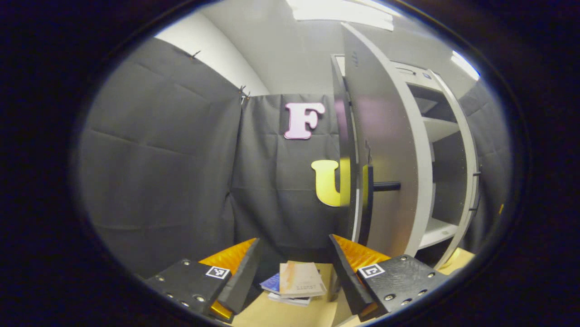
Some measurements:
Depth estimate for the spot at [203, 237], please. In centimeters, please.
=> 57.0 cm
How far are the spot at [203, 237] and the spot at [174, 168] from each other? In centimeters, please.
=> 41.9 cm
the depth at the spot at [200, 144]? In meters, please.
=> 0.662 m
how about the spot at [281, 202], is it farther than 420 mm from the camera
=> Yes
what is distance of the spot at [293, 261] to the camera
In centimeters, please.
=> 73.2 cm
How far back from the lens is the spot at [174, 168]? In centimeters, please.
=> 50.3 cm
